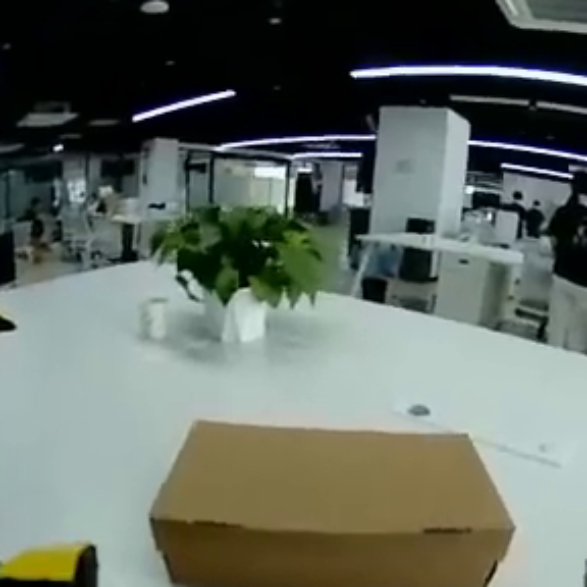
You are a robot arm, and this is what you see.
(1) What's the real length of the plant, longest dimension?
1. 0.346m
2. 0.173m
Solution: 1. 0.346m
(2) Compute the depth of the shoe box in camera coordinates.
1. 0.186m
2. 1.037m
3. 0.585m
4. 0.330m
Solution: 4. 0.330m
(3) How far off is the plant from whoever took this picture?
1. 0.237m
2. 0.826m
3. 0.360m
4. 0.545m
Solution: 2. 0.826m
